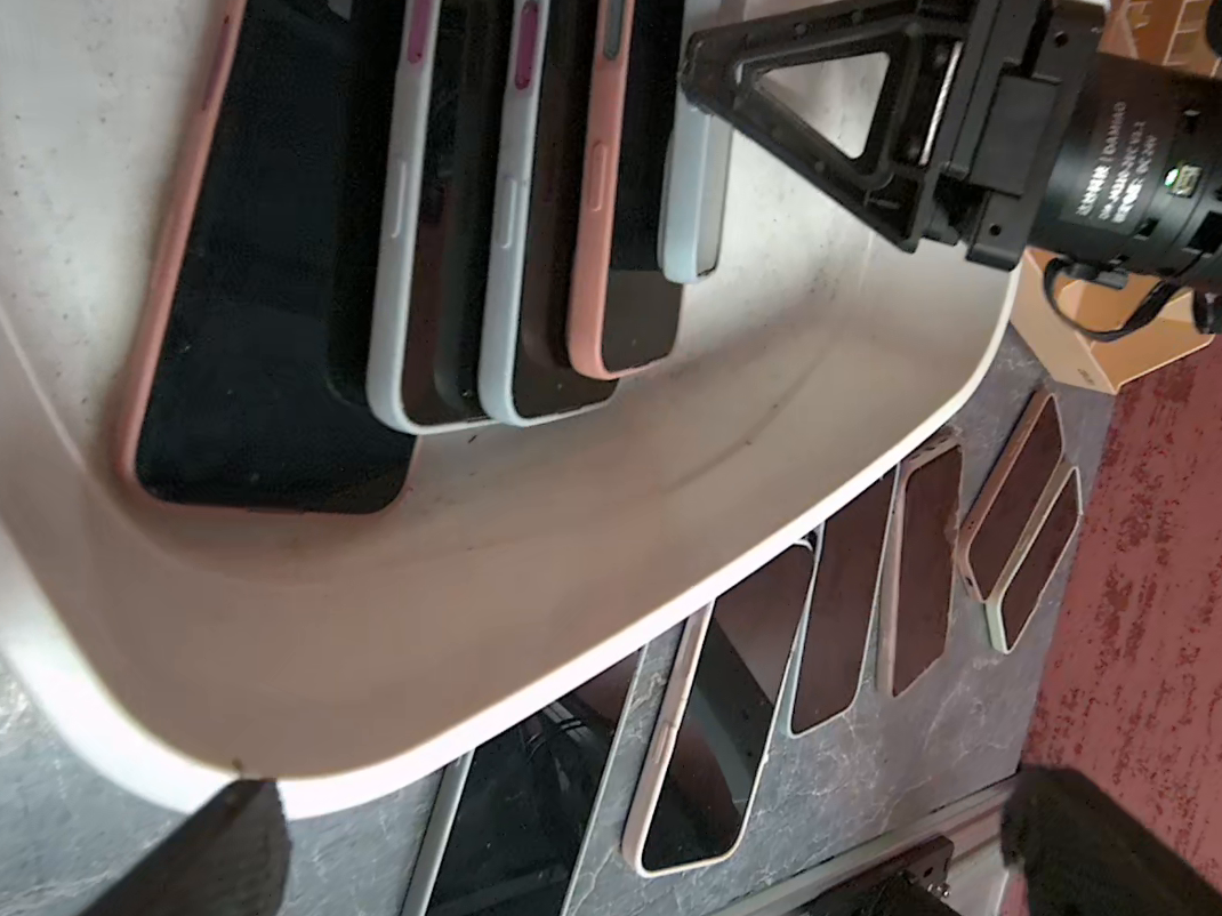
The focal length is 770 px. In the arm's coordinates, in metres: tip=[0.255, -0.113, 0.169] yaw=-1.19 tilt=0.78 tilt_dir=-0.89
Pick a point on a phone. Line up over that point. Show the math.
Phone: at (246, 420)
Going straight down, the gripper lands at: (264, 476)
Error right in the picture ~ -0.002 m
Error up in the picture ~ 0.015 m
Picture right, in the arm's axes = (cos(yaw), sin(yaw)) = (cos(-1.19), sin(-1.19)) = (0.372, -0.928)
Picture up, in the arm's axes = (-sin(yaw), cos(yaw)) = (0.928, 0.372)
Move = error right * picture right + error up * picture up = -0.002 * (0.372, -0.928) + 0.015 * (0.928, 0.372) = (0.013, 0.007) m
New position = tip + move = (0.255, -0.113) + (0.013, 0.007) = (0.268, -0.106) m
Length of the move = sqrt(0.013**2 + 0.007**2) = 0.015 m
Already lined up (within 0.02 m)? 0.015 < 0.02, so yes
